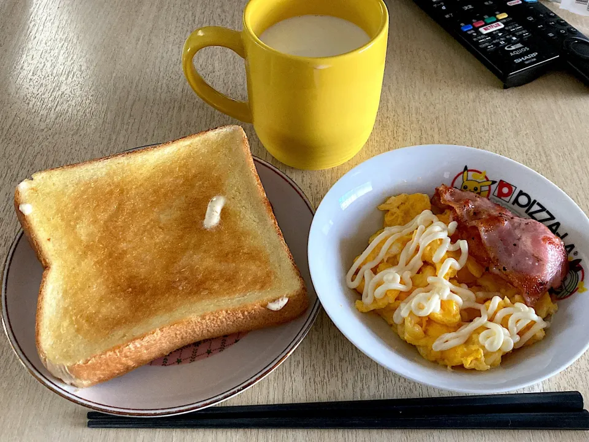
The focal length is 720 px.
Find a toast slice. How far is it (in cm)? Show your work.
Location: (154, 253)
Edges: (39, 293), (272, 214)
Span in pixels = √((272 - 39)² + (293 - 214)²) = 246 px
True span ≈ 12.1 cm
Distance from the camera = focal length · true span / span in pixels = 720 · 12.1 / 246 = 35.4 cm
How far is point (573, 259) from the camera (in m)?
0.336
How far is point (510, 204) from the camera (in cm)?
36.0
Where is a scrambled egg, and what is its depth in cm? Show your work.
Location: (450, 307)
Edges: (380, 206), (501, 355)
Span in pixels = √((501 - 380)² + (355 - 206)²) = 192 px
True span ≈ 8.7 cm
Distance from the camera = focal length · true span / span in pixels = 720 · 8.7 / 192 = 32.6 cm
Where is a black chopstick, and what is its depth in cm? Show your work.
Location: (389, 406)
Edges: (88, 417), (581, 403)
Span in pixels = √((581 - 88)² + (417 - 403)²) = 493 px
True span ≈ 21.8 cm
Distance from the camera = focal length · true span / span in pixels = 720 · 21.8 / 493 = 31.8 cm
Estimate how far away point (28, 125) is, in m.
0.444
